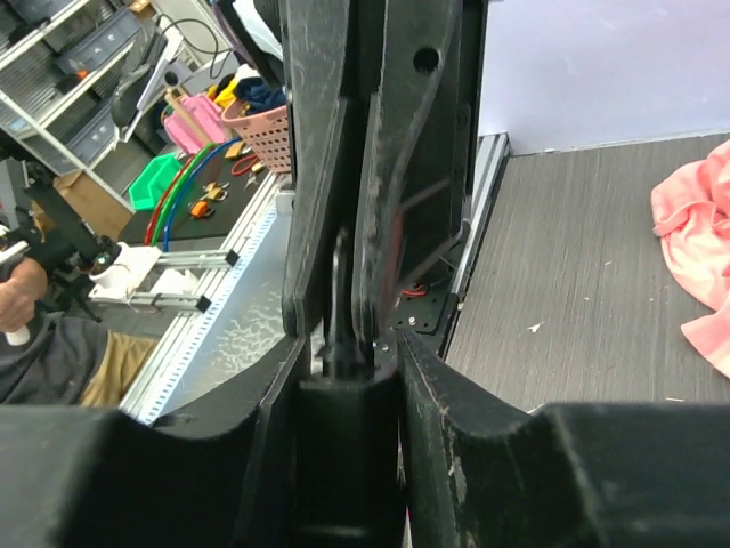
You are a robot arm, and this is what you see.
distance from camera to the spot at pixel (700, 238)?
Answer: By my estimate, the spot at pixel (700, 238) is 490 mm from the camera.
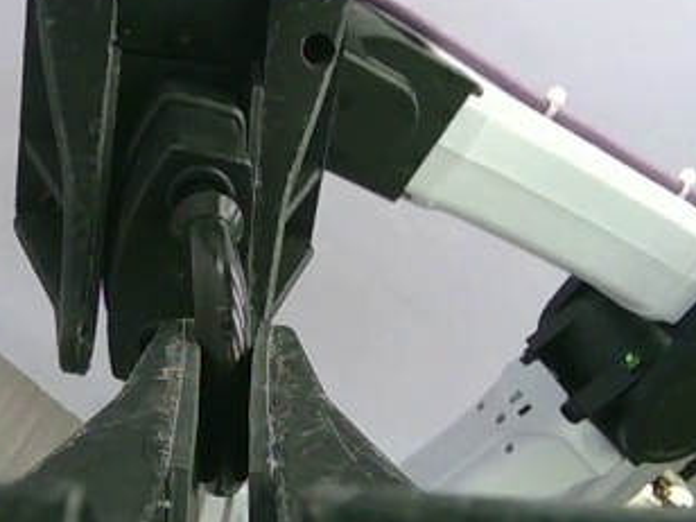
distance from camera to the spot at pixel (213, 369)?
Answer: By my estimate, the spot at pixel (213, 369) is 129 mm from the camera.
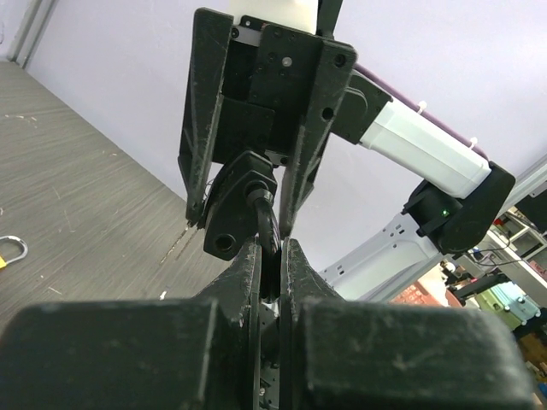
distance from camera to the spot at pixel (523, 105)?
Answer: By my estimate, the spot at pixel (523, 105) is 665 mm from the camera.
